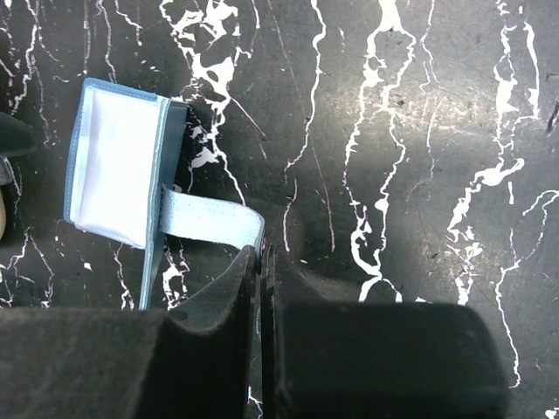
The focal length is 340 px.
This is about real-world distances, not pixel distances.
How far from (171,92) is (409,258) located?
6.94 inches

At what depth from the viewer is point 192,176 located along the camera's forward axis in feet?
0.730

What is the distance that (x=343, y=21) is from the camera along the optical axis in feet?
0.598

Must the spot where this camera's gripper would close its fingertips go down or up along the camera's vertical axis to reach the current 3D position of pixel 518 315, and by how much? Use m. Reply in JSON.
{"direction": "down", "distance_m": 0.038}

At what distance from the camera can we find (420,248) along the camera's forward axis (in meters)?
0.190

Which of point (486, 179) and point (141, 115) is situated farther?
point (141, 115)

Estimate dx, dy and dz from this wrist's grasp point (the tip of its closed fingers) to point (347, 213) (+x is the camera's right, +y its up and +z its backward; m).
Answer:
(0.047, 0.016, -0.049)

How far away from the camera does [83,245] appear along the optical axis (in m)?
0.258

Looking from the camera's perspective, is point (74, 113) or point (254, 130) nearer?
point (254, 130)

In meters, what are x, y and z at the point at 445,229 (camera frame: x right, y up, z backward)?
(0.089, -0.009, -0.185)

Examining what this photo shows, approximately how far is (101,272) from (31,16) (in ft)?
0.616

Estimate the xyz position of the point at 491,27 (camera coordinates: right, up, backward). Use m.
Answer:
(0.102, 0.090, -0.164)

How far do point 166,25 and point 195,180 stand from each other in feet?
0.318

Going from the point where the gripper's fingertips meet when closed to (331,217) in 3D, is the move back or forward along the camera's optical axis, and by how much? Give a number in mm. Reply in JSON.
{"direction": "forward", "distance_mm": 52}

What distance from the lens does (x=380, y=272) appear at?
0.199m

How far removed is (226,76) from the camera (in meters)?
0.205

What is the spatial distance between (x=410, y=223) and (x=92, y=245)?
22.4 centimetres

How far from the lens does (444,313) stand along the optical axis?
0.110 ft

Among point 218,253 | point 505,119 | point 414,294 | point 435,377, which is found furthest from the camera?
point 218,253

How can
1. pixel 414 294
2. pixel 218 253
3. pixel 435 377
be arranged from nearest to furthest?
pixel 435 377 < pixel 414 294 < pixel 218 253

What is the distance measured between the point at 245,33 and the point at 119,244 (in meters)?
0.168

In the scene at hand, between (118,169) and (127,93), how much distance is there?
0.155 ft

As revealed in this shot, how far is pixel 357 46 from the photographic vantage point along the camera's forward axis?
18.2cm

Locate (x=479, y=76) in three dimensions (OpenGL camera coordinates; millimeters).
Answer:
(99, 68, -169)

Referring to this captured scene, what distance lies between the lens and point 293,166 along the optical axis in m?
0.203

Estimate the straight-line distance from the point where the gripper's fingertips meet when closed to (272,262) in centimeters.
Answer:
3.2

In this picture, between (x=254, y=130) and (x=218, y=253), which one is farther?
(x=218, y=253)
